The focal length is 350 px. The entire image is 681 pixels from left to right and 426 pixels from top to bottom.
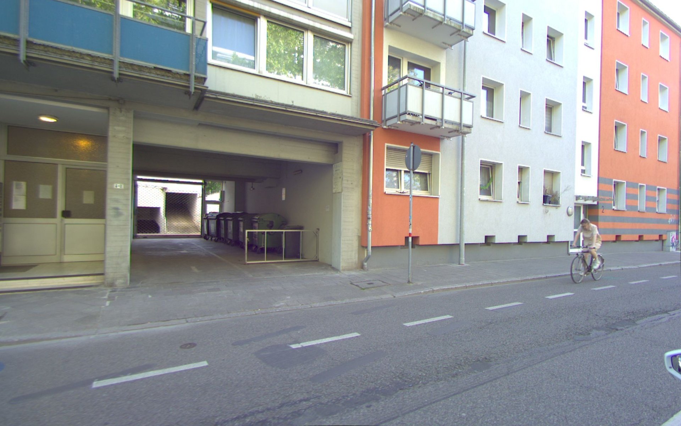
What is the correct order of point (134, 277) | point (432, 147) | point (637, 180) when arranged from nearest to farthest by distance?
point (134, 277)
point (432, 147)
point (637, 180)

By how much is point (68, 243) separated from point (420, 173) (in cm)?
991

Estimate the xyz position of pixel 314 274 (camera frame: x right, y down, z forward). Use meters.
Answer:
(-0.72, 1.40, 8.58)

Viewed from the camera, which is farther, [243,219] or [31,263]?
[243,219]

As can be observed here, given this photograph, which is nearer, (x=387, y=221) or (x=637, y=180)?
(x=387, y=221)

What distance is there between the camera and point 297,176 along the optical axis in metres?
12.3

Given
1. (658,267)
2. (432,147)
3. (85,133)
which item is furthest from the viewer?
(658,267)

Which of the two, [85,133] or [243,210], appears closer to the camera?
[85,133]

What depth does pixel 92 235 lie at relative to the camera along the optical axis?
8659 millimetres

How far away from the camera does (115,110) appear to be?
6.78 m

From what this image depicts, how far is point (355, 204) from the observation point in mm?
9631

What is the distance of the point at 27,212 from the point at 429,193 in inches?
406

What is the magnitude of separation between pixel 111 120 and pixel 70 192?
116 inches

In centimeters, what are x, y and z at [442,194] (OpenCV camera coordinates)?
(317, -65, 1109)

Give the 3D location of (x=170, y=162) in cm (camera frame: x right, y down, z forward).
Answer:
(-590, -174, 1191)

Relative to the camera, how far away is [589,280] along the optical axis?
910 centimetres

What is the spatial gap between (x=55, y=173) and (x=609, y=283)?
1366 cm

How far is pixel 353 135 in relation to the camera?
377 inches

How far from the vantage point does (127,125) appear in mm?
6889

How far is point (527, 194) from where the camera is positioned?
1342cm

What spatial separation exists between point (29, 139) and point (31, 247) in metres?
3.11

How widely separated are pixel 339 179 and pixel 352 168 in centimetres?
50

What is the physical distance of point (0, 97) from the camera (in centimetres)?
622
